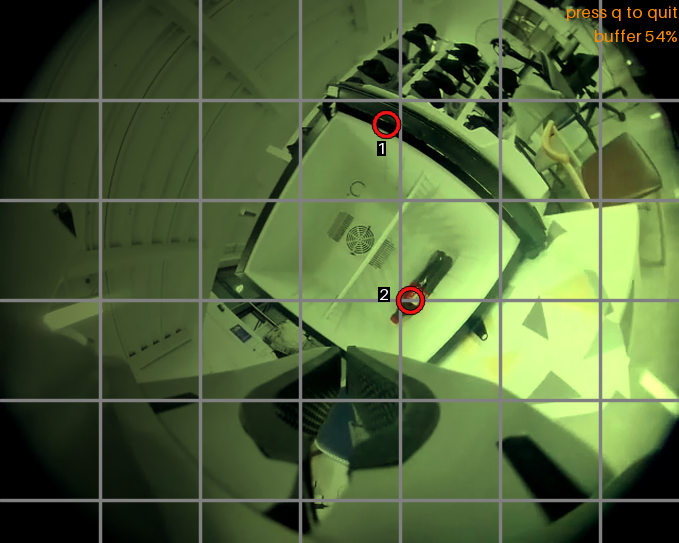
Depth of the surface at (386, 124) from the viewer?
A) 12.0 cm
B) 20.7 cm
B
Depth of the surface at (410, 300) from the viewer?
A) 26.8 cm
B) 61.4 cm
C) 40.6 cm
C
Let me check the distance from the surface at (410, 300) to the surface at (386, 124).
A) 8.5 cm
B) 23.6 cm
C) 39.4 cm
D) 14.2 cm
C
